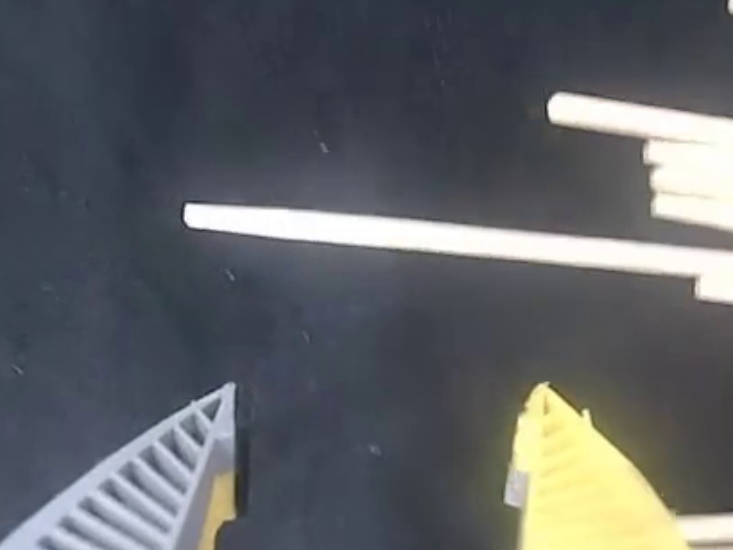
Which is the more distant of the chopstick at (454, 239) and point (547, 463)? The chopstick at (454, 239)
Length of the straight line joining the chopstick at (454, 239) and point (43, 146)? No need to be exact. Roughly 9 centimetres
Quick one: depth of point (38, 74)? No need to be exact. Roughly 18 centimetres
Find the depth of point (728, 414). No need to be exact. Roughly 19 centimetres
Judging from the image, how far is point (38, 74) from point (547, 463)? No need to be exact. Roughly 14 centimetres
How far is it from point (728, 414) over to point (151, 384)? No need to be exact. Roughly 13 centimetres
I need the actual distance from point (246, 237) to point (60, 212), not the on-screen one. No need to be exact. Roughly 4 centimetres
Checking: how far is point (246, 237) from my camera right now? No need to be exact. Roughly 18 centimetres
